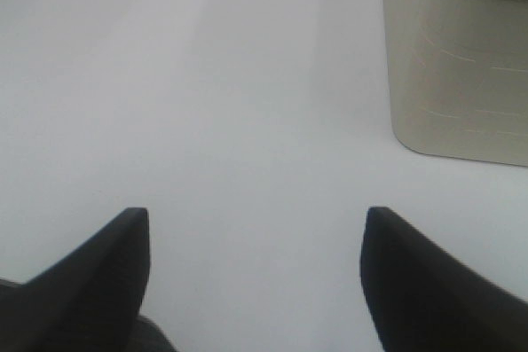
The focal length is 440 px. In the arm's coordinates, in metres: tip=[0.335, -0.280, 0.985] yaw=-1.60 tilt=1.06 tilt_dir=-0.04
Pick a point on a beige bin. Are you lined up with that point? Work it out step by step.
Beige bin: at (468, 59)
Spot straight below the gripper: below the image
Offset right in the image: about 0.165 m
Offset up in the image: about 0.195 m
Image right, in the arm's axes = (cos(yaw), sin(yaw)) = (cos(-1.60), sin(-1.60)) = (-0.029, -1.000)
Image up, in the arm's axes = (-sin(yaw), cos(yaw)) = (1.000, -0.029)
Move = offset right * image right + offset up * image up = 0.165 * (-0.029, -1.000) + 0.195 * (1.000, -0.029) = (0.190, -0.171) m
Target = tip + move = (0.335, -0.280) + (0.190, -0.171) = (0.525, -0.451) m
Length of the move = sqrt(0.190^2 + (-0.171)^2) = 0.256 m
Lined up (within 0.02 m)? 0.256 >= 0.02, so no
